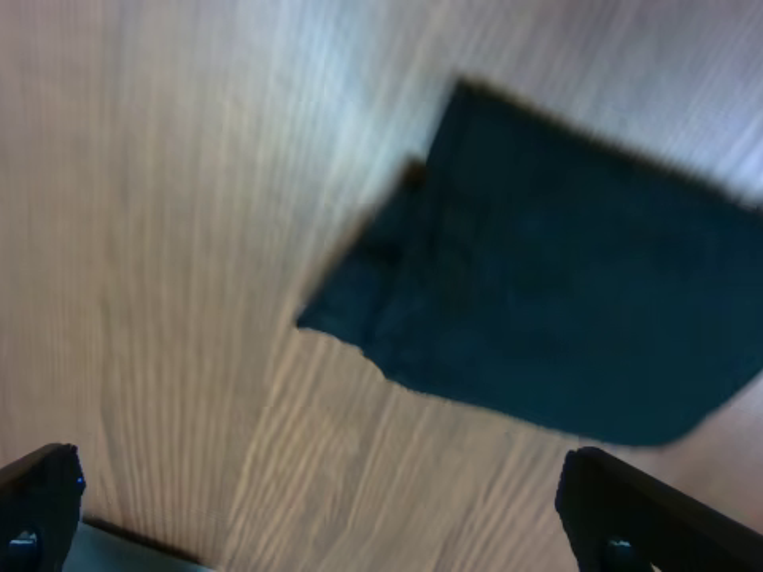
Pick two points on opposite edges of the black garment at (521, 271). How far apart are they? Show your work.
Real span ~ 18.7 cm
Edges: (380, 212), (758, 371)
Span in the image = sqrt((758 - 380)**2 + (371 - 212)**2) = 410 px
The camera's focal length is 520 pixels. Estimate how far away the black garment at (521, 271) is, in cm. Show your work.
Distance from the camera = focal length * real span / span in the image = 520 * 18.7 / 410 = 23.7 cm
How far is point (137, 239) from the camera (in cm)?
30.9
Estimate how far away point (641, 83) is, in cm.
21.4
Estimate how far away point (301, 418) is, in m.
0.359
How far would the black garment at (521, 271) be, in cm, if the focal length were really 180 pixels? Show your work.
Distance from the camera = focal length * real span / span in the image = 180 * 18.7 / 410 = 8.2 cm
